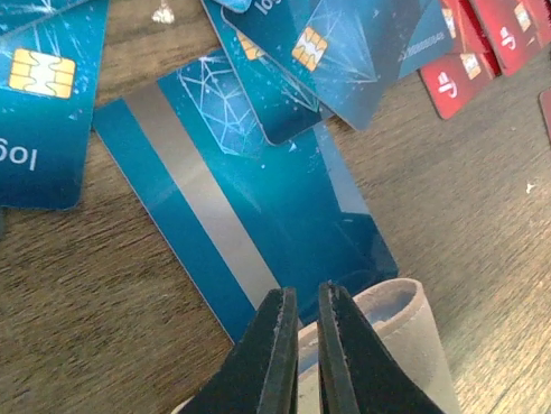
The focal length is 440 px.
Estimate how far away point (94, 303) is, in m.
0.092
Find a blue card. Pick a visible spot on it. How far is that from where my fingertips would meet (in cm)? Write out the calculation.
Where the fingertips would meet: at (308, 313), depth ≈ 9.5 cm
Blue card: at (254, 215), depth ≈ 11.4 cm
Ahead = object depth - fingertip depth = 11.4 - 9.5 = 1.9 cm
Right of the fingertips ≈ -1.4 cm
Down from the fingertips ≈ -1.8 cm
Distance = sqrt(ahead^2 + right^2 + down^2) = sqrt(1.9^2 + (-1.4)^2 + (-1.8)^2) = 3.0 cm
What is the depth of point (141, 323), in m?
0.097
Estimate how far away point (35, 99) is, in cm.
8.8
